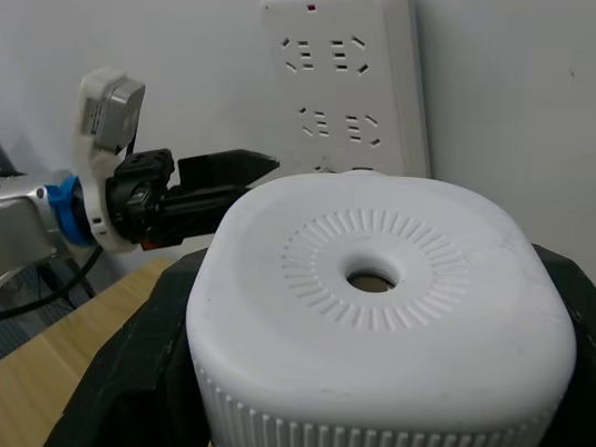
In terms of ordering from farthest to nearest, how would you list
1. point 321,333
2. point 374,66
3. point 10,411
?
point 10,411 > point 374,66 > point 321,333

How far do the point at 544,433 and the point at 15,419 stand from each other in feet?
2.022

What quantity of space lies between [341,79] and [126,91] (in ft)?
0.412

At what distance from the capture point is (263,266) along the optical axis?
0.069 m

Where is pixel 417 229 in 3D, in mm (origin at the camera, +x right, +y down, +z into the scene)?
(22, 1, 78)

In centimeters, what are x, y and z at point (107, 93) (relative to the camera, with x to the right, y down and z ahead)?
(-10.7, -7.3, 24.6)

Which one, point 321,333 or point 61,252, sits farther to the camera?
point 61,252

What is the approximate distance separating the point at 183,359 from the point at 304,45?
0.764 feet

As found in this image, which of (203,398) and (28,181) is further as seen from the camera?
(28,181)

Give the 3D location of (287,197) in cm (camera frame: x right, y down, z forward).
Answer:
(-0.2, -0.5, 8.3)

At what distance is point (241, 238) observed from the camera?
2.89 inches

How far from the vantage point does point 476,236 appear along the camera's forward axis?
0.242ft

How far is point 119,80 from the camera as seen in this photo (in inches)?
10.03

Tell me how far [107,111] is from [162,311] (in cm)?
21.7

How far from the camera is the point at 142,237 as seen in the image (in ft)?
0.944

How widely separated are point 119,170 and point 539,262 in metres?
0.263

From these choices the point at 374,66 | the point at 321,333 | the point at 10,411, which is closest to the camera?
the point at 321,333

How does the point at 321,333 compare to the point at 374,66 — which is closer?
the point at 321,333

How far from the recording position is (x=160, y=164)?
28.7 cm

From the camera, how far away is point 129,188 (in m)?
0.278

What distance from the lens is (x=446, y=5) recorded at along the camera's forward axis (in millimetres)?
218

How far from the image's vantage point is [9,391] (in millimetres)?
559
